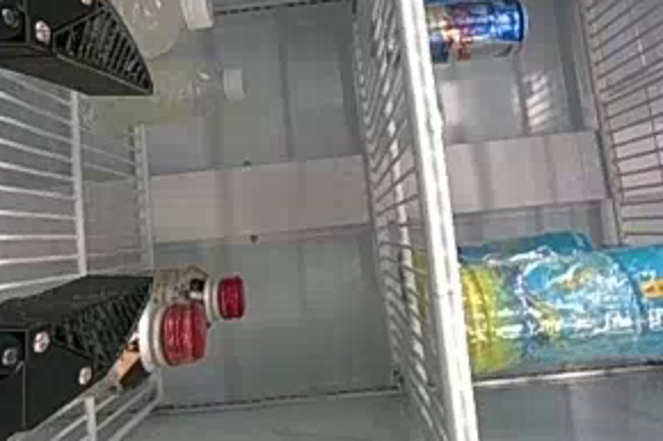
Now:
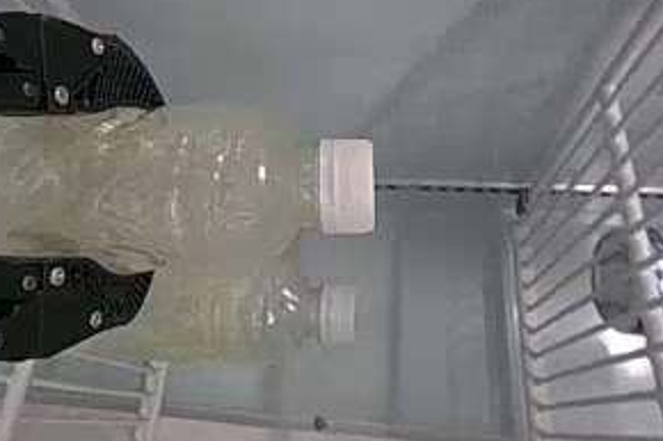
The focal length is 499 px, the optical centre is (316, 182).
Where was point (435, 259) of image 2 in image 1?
[307, 53]
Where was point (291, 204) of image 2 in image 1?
[188, 24]
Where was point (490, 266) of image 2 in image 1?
[342, 52]
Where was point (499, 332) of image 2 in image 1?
[350, 92]
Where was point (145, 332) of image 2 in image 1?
[132, 109]
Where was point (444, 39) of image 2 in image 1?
out of view
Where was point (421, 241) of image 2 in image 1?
[297, 42]
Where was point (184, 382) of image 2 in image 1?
[159, 156]
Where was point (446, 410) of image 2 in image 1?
[321, 142]
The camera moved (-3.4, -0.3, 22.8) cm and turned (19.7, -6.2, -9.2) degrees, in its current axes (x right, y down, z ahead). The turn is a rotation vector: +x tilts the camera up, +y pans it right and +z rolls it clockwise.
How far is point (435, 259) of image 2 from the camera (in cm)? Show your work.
Same point in image 1: (307, 53)
Lens distortion: small
Without the rotation = (307, 53) rotated by (-19.7, 6.2, 9.2) degrees = (368, 231)
Shift in x = 368 - 435 = -67 px
Pixels from centre = 368 - 316 = 52 px
Depth = (focal length × move right - pixels from centre × move ahead) / shift = (499 × (-3.4) - 52 × 22.8) / (-67) = (-1696.6 - 1185.6) / (-67) = -2882.2 / (-67) = 43.0 cm
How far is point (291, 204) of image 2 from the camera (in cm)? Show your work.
Same point in image 1: (188, 24)
Lens distortion: small
Without the rotation = (188, 24) rotated by (-19.7, 6.2, 9.2) degrees = (261, 189)
Shift in x = 261 - 291 = -30 px
Pixels from centre = 261 - 316 = -55 px
Depth = (focal length × move right - pixels from centre × move ahead) / shift = (499 × (-3.4) - (-55) × 22.8) / (-30) = (-1696.6 - (-1254)) / (-30) = -442.6 / (-30) = 14.8 cm
